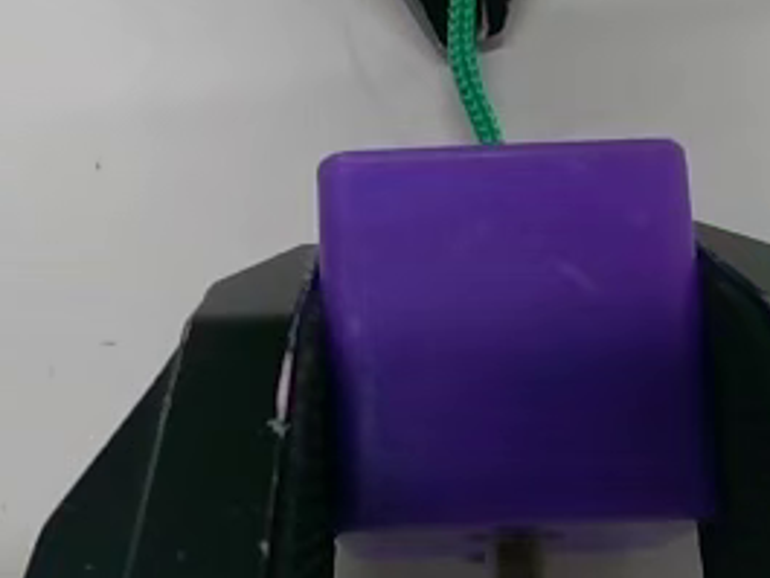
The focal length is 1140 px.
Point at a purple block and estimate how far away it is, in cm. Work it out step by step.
Pixel: (512, 344)
Opposite edges: (502, 146), (523, 529)
Span in pixels = √((523 - 502)² + (529 - 146)²) = 384 px
Real span ≈ 2.7 cm
Depth = focal length × real span / span in pixels = 1140 × 2.7 / 384 = 8.0 cm
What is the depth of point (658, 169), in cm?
8.3
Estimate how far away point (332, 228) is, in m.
0.084
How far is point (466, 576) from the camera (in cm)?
9.6
